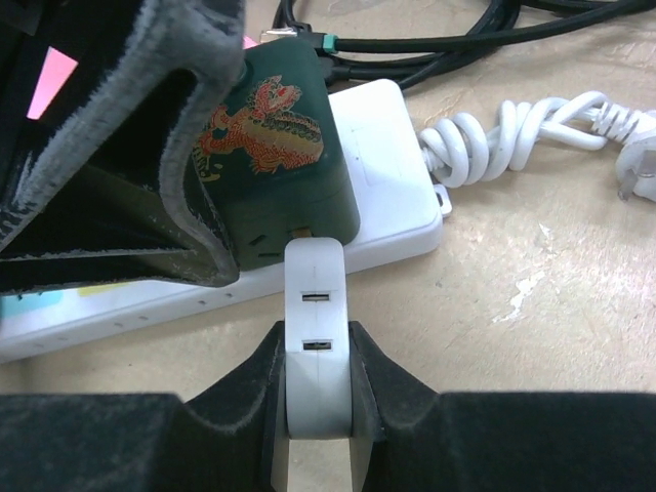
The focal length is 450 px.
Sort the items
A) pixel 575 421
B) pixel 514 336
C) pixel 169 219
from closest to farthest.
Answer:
pixel 575 421, pixel 169 219, pixel 514 336

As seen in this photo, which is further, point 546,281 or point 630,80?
point 630,80

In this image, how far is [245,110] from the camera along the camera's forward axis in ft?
0.445

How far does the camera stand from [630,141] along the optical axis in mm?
182

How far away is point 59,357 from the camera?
0.219m

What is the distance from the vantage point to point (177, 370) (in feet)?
0.673

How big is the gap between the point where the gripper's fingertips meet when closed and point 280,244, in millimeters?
33

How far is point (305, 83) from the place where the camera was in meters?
0.135

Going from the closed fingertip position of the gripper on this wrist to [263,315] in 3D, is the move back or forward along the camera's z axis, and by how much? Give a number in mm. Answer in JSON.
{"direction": "forward", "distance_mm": 58}

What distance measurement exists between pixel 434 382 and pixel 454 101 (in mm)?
138

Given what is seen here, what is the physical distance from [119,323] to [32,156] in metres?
0.145

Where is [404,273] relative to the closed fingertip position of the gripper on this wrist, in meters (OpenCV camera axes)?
(0.037, -0.016, 0.053)

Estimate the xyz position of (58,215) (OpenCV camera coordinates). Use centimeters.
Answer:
(-6.1, -0.7, 10.0)

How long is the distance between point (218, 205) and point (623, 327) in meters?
0.164

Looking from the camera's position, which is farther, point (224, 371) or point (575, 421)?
point (224, 371)

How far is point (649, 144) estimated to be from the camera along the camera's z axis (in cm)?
17.7

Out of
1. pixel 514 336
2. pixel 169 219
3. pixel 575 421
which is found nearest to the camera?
pixel 575 421

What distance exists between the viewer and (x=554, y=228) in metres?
0.195

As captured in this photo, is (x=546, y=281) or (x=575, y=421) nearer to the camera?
(x=575, y=421)

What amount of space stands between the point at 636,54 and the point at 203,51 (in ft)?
0.802

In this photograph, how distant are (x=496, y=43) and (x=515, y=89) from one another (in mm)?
24

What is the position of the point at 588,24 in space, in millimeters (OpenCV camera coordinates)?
(125, -106, 212)

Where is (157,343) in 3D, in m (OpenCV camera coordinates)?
(-0.082, 0.047, 0.212)

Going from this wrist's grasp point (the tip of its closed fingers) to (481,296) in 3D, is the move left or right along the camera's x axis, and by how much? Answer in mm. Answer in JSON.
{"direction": "right", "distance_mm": 68}

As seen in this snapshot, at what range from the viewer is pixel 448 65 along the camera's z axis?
0.742 ft

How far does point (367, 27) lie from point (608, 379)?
0.213 meters

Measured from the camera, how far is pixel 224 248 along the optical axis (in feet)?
0.420
